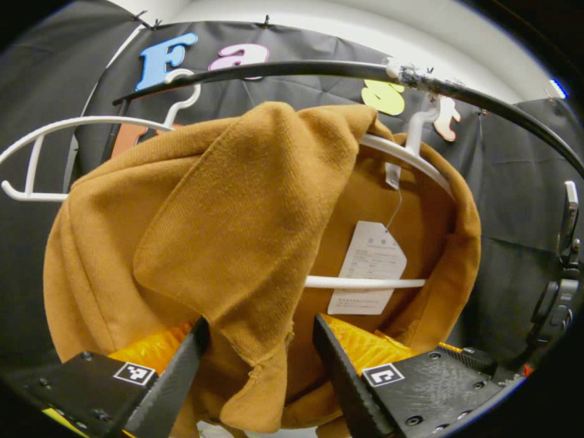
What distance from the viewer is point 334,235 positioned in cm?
12.8

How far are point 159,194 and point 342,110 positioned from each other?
0.282 ft

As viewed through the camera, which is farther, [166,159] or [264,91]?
[264,91]

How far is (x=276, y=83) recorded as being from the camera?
1.919 feet

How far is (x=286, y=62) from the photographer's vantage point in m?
0.133

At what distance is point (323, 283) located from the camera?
13.0 cm

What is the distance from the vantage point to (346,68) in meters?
0.122

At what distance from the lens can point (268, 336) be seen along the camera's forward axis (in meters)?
0.082

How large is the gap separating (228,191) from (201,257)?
0.105 ft

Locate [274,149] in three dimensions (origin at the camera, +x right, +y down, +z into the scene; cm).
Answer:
(-0.6, -2.7, 7.5)

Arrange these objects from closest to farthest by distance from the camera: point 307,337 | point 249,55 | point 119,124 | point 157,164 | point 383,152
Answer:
point 157,164
point 383,152
point 307,337
point 119,124
point 249,55

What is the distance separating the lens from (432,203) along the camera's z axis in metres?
0.136

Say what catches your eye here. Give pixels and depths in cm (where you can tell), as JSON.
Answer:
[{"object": "dark curved rail", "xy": [309, 70], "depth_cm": 13.4}, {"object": "white hanger", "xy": [372, 282]}, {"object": "brown garment", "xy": [239, 246], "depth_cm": 8.3}]

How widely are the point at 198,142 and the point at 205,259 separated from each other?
2.06 inches

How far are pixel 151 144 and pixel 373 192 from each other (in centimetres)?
11.8

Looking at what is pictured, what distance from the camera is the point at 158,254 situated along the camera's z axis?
81mm

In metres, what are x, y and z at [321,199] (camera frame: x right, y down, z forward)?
(0.010, -0.007, 0.075)

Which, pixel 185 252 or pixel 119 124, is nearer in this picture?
pixel 185 252
